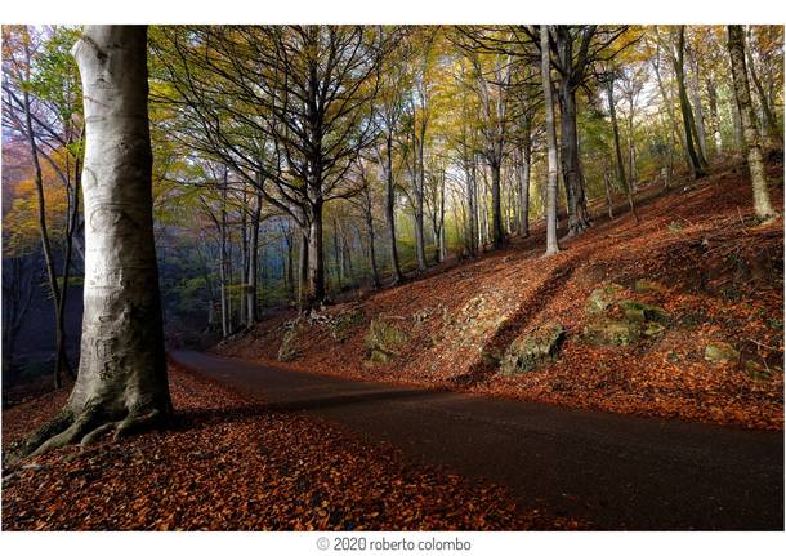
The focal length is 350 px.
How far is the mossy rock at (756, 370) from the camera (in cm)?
419.5
